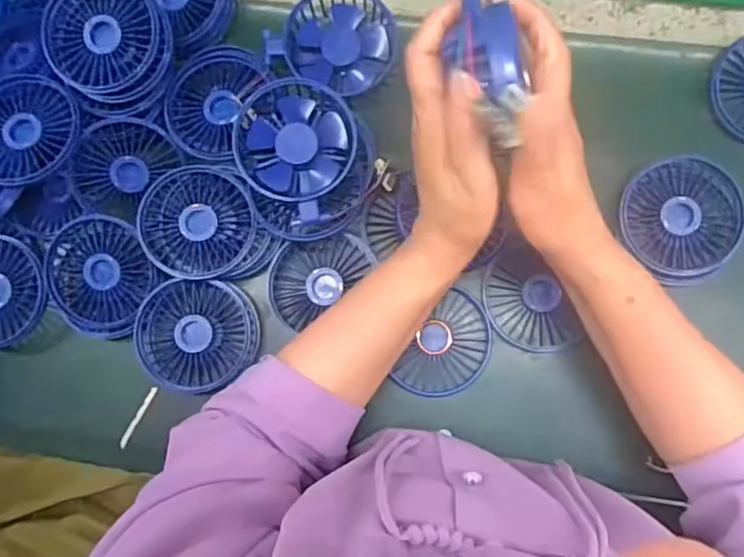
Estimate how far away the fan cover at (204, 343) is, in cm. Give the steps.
Edges: (133, 335), (261, 335)
True size ≈ 10.1 cm
Apparent size = 261 - 133 = 128 px
Focal length ≈ 620 px
Depth = focal length * true size / apparent size = 620 * 10.1 / 128 = 48.9 cm
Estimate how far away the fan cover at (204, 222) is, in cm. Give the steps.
Edges: (136, 225), (258, 225)
True size ≈ 9.5 cm
Apparent size = 258 - 136 = 122 px
Depth = focal length * true size / apparent size = 620 * 9.5 / 122 = 48.3 cm
